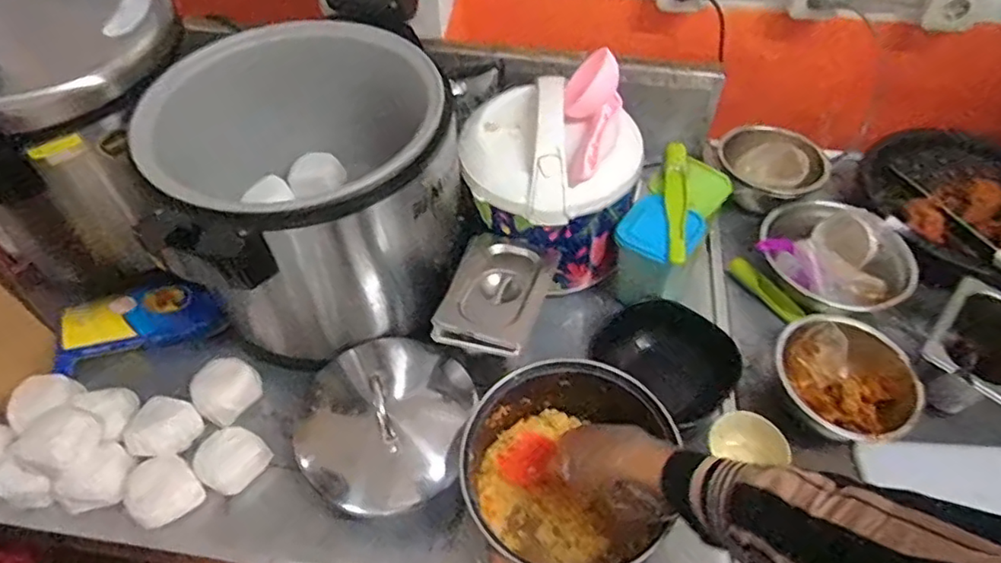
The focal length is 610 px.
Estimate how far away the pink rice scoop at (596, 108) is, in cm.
80.0
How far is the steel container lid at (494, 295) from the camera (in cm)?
78.2
